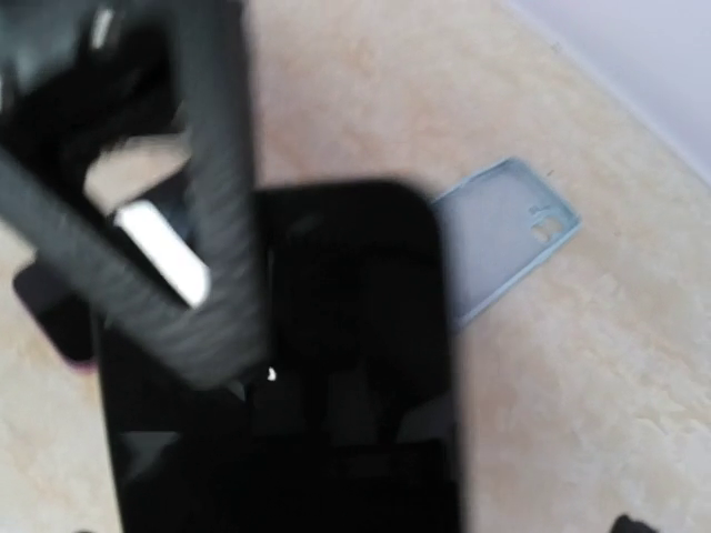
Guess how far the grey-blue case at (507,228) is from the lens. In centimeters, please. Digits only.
37.6
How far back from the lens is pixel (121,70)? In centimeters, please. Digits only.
9.3
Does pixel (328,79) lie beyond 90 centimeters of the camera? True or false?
False.
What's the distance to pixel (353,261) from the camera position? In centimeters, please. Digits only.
10.5
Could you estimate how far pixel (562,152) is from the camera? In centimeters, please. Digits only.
44.1
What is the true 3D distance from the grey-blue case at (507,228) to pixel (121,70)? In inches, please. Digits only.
12.6
